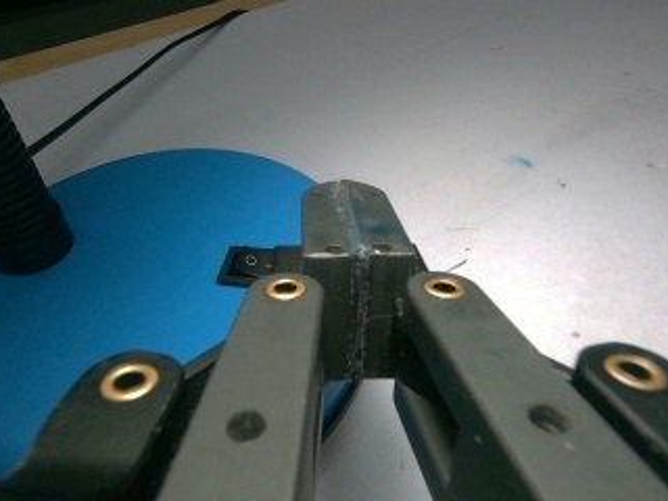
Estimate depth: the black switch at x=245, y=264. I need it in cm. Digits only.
13.6
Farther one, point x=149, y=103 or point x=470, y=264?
point x=149, y=103
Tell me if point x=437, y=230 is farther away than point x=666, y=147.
no
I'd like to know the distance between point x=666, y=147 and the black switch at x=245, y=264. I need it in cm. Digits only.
22.1
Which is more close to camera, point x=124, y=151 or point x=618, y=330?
point x=618, y=330
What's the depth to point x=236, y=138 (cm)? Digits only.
23.4
